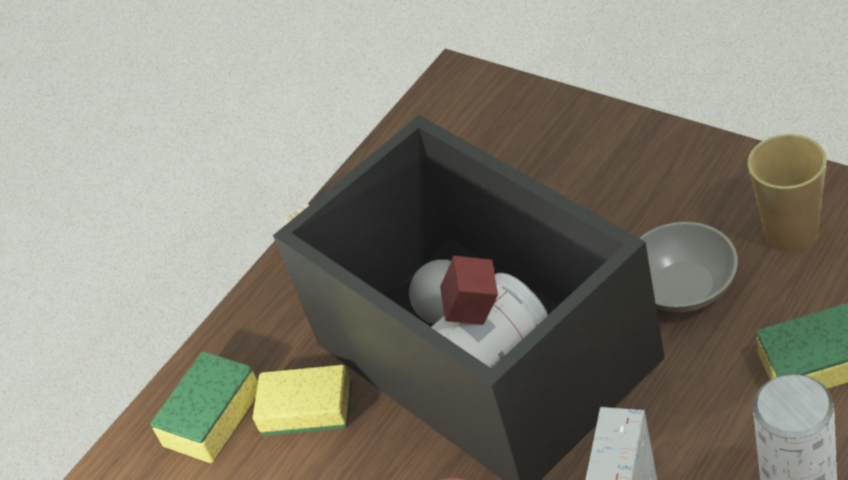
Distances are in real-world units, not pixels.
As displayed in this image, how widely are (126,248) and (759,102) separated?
1143 mm

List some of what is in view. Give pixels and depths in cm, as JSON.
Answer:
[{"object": "sponge", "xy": [206, 406], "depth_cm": 155.2}, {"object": "cup", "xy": [788, 205], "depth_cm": 151.4}]

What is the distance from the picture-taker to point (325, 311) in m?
1.537

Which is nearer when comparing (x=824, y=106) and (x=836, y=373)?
(x=836, y=373)

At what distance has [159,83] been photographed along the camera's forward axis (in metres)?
3.096

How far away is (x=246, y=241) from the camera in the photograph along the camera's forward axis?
2.741 m

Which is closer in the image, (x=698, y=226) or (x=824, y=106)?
(x=698, y=226)

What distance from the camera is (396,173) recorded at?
5.163ft

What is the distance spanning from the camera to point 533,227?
1518mm

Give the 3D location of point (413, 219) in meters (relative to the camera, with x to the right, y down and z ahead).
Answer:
(-0.011, -0.021, 1.625)

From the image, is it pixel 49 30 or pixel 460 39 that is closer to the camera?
pixel 460 39

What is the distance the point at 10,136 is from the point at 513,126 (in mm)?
1588

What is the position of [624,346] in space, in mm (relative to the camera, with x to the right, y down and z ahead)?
(186, 99, 1455)

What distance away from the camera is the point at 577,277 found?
1.517m

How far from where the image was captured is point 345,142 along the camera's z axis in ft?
9.387

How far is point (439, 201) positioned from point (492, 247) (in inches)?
2.99

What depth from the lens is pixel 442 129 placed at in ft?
5.107

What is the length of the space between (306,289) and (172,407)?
0.182m
